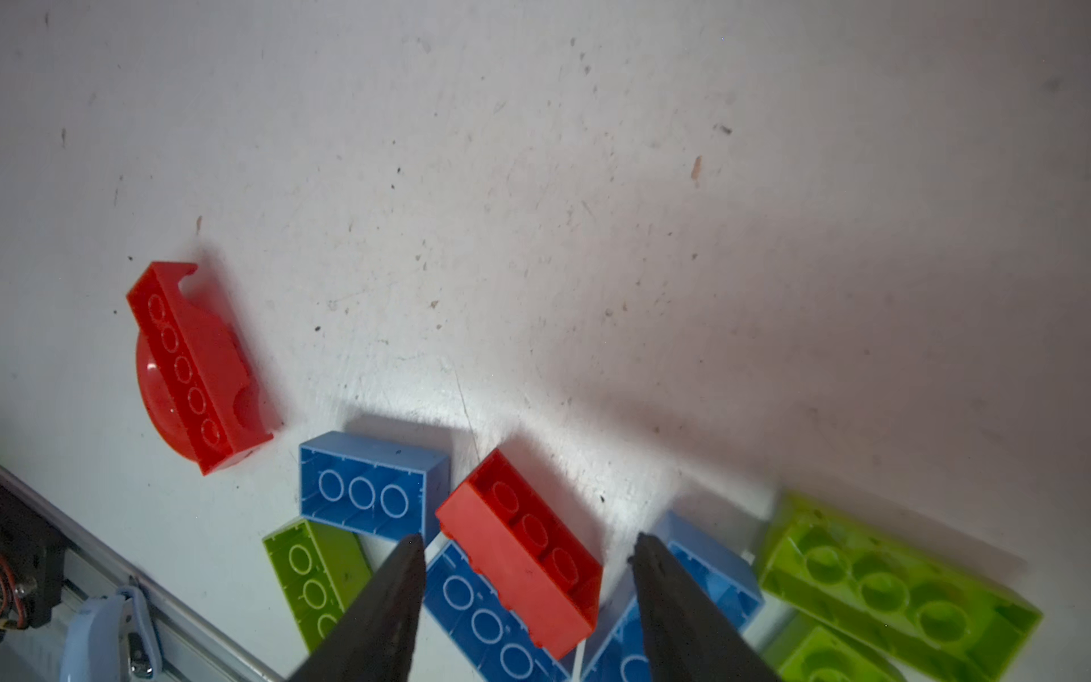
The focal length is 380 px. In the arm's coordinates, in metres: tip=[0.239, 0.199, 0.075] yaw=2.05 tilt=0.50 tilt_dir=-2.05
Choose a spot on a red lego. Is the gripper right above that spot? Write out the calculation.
Red lego: pixel (520, 548)
Going straight down, the gripper lands at: (568, 459)
Error right in the picture: about -0.011 m
Error up in the picture: about -0.020 m
Picture right, in the arm's axes = (cos(yaw), sin(yaw)) = (cos(2.05), sin(2.05)) = (-0.461, 0.887)
Picture up, in the arm's axes = (-sin(yaw), cos(yaw)) = (-0.887, -0.461)
Move = error right * picture right + error up * picture up = -0.011 * (-0.461, 0.887) + (-0.020) * (-0.887, -0.461) = (0.023, -0.001) m
Goal = tip + move = (0.239, 0.199) + (0.023, -0.001) = (0.262, 0.198) m
Distance to move = sqrt(0.023^2 + (-0.001)^2) = 0.023 m
Lined up (within 0.02 m)? 0.023 >= 0.02, so no
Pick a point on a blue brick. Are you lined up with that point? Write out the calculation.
Blue brick: pixel (486, 631)
Going straight down, the gripper lands at: (568, 459)
Error right in the picture: about -0.028 m
Error up in the picture: about -0.061 m
Picture right, in the arm's axes = (cos(yaw), sin(yaw)) = (cos(2.05), sin(2.05)) = (-0.461, 0.887)
Picture up, in the arm's axes = (-sin(yaw), cos(yaw)) = (-0.887, -0.461)
Move = error right * picture right + error up * picture up = -0.028 * (-0.461, 0.887) + (-0.061) * (-0.887, -0.461) = (0.067, 0.003) m
Goal = tip + move = (0.239, 0.199) + (0.067, 0.003) = (0.306, 0.202) m
Distance to move = sqrt(0.067^2 + 0.003^2) = 0.067 m
Lined up (within 0.02 m)? 0.067 >= 0.02, so no
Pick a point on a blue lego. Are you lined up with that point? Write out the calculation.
Blue lego: pixel (373, 486)
Going straight down, the gripper lands at: (568, 459)
Error right in the picture: about -0.078 m
Error up in the picture: about -0.010 m
Picture right, in the arm's axes = (cos(yaw), sin(yaw)) = (cos(2.05), sin(2.05)) = (-0.461, 0.887)
Picture up, in the arm's axes = (-sin(yaw), cos(yaw)) = (-0.887, -0.461)
Move = error right * picture right + error up * picture up = -0.078 * (-0.461, 0.887) + (-0.010) * (-0.887, -0.461) = (0.045, -0.065) m
Goal = tip + move = (0.239, 0.199) + (0.045, -0.065) = (0.284, 0.134) m
Distance to move = sqrt(0.045^2 + (-0.065)^2) = 0.079 m
Lined up (within 0.02 m)? 0.079 >= 0.02, so no
